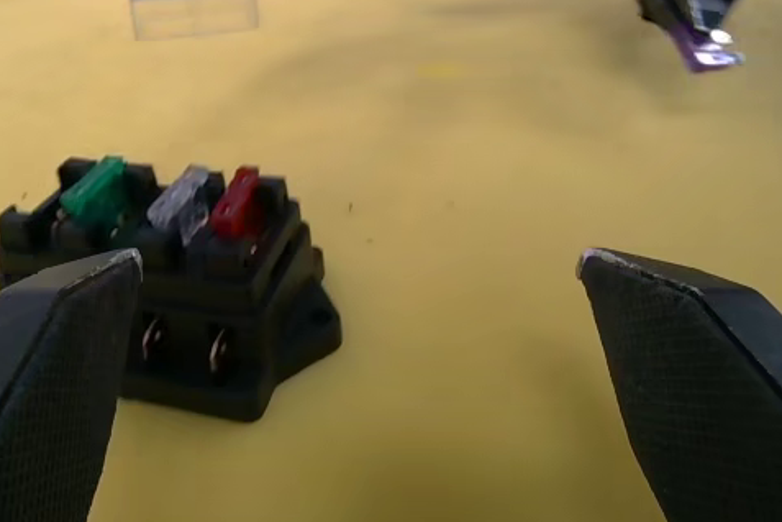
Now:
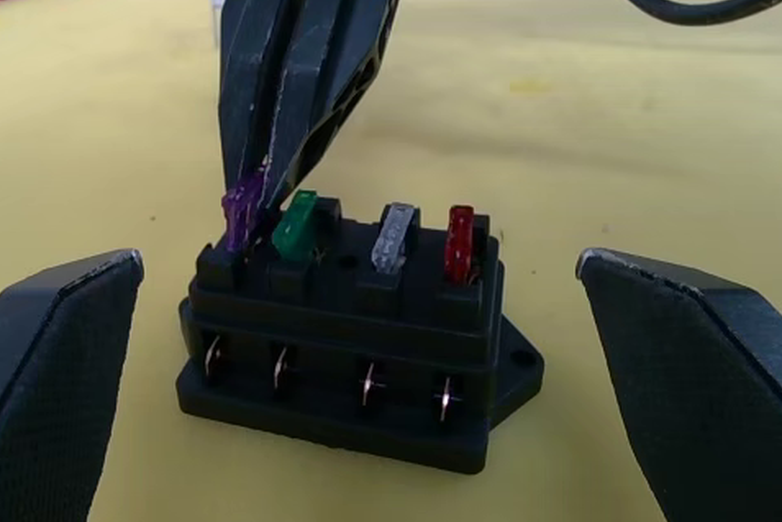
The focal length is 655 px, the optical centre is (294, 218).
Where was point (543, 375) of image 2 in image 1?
[341, 333]
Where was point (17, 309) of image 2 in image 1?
on the gripper
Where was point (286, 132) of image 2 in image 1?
moved
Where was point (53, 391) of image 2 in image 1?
on the gripper
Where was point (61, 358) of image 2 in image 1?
on the gripper
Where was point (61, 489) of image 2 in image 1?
on the gripper
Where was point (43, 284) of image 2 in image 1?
on the gripper
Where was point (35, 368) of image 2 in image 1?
on the gripper
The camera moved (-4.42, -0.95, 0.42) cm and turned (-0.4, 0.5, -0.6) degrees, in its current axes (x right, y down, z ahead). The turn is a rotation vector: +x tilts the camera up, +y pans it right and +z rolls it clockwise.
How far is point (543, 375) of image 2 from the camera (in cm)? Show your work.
Same point in image 1: (341, 333)
Lens distortion: small
With the camera's turn undone = (341, 333) rotated by (0.4, -0.5, 0.6) degrees = (334, 329)
Parallax in x = 334 − 543 = -209 px
Pixels from centre = 334 − 294 = 40 px
Depth = (focal length × move right − pixels from centre × move ahead) ÷ parallax = (655 × (-4.42) − 40 × 0.42) ÷ (-209) = (-2895.1 − 16.8) ÷ (-209) = -2911.9 ÷ (-209) = 13.9 cm
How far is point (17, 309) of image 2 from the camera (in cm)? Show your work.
Same point in image 1: it moves with the camera, so can't triangulate
Estimated depth ≈ 7.3 cm
